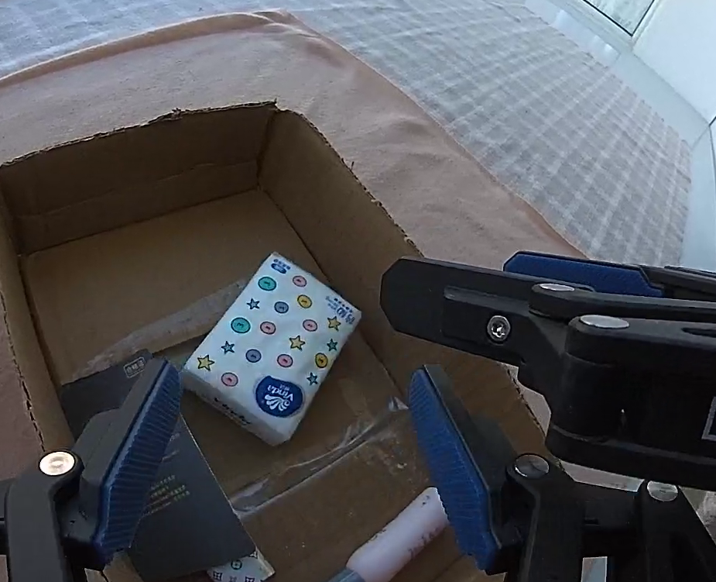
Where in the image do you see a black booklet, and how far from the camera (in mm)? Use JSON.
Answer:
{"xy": [177, 504], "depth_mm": 166}

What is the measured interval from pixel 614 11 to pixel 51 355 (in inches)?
62.17

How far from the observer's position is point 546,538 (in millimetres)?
62

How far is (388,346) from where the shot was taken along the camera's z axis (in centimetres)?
24.7

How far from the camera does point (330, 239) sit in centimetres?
25.8

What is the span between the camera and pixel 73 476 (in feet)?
0.224

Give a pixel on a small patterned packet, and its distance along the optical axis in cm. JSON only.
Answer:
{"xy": [242, 576], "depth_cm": 15.9}

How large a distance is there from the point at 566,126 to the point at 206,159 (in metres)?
0.472

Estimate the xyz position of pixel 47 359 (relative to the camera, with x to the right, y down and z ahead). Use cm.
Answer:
(-14.1, 3.5, 18.5)

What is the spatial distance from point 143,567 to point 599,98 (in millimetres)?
825

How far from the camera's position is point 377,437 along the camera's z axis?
0.228 m

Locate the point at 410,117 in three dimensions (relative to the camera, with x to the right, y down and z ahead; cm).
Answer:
(4.9, -15.0, 39.7)

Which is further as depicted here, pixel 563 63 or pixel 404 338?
pixel 563 63

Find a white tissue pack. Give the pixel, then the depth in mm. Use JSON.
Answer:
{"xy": [273, 347], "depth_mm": 204}

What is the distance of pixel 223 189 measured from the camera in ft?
0.880

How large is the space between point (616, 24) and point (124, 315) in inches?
60.19

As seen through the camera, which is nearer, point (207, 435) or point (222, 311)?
point (207, 435)

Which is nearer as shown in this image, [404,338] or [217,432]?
[217,432]

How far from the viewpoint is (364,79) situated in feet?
1.340

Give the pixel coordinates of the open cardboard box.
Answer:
(7, 257)

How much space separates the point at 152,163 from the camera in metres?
0.223

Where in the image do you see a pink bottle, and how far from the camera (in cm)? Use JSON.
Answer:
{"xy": [388, 551], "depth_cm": 17.9}
